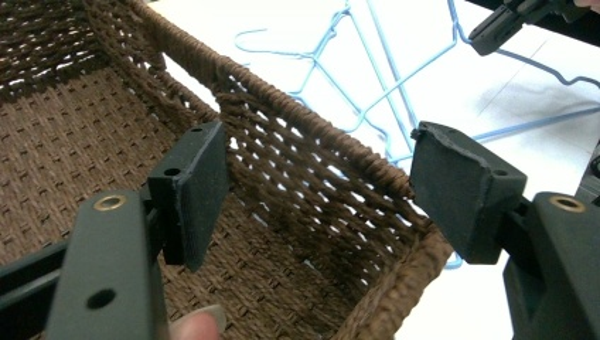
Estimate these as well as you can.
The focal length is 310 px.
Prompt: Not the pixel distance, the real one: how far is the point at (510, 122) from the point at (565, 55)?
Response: 19.7 cm

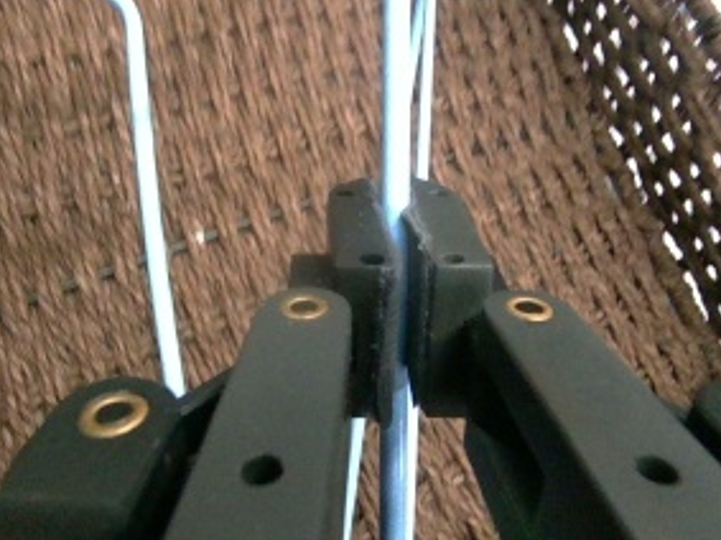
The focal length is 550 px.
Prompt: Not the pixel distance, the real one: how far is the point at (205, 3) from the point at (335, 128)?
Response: 6.5 cm

